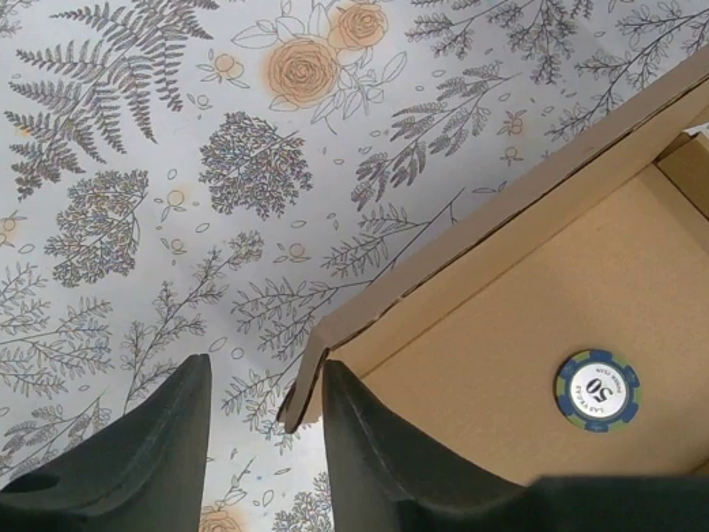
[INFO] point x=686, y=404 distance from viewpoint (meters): 0.302
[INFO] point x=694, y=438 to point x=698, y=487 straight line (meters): 0.309
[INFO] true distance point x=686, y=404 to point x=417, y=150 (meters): 0.183
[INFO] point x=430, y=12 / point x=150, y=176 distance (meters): 0.178
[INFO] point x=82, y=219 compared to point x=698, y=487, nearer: point x=698, y=487
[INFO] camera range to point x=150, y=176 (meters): 0.312
